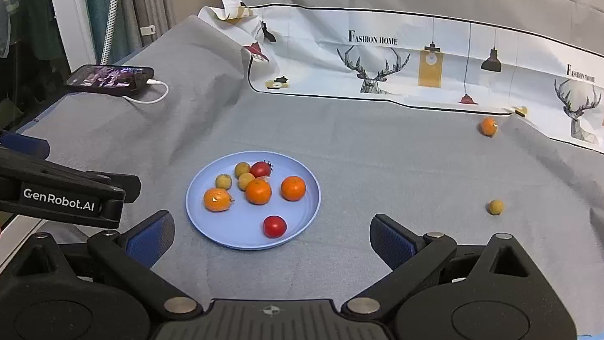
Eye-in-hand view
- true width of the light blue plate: 0.201 m
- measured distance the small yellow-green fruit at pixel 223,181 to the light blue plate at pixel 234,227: 0.084 m
